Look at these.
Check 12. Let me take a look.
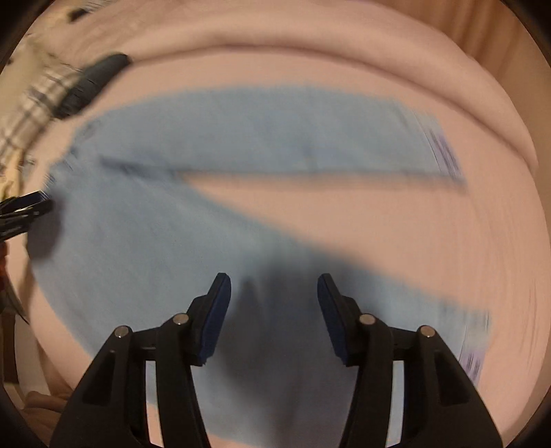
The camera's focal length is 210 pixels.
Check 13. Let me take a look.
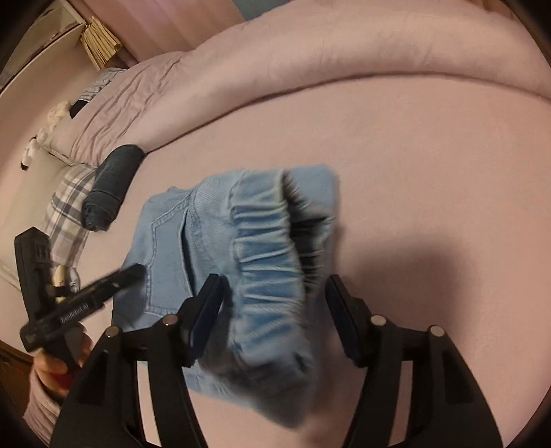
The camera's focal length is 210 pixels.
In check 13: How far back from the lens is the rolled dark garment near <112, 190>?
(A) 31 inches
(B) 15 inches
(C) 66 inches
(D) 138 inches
B
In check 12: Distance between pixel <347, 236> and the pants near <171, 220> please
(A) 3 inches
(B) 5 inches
B
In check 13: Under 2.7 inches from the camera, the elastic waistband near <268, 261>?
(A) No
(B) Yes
A
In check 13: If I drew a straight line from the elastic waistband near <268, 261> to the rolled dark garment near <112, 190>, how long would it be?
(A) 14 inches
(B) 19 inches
B
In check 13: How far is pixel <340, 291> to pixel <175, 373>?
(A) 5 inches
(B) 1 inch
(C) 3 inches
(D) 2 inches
C
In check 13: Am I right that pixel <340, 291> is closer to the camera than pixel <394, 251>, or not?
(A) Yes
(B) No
A
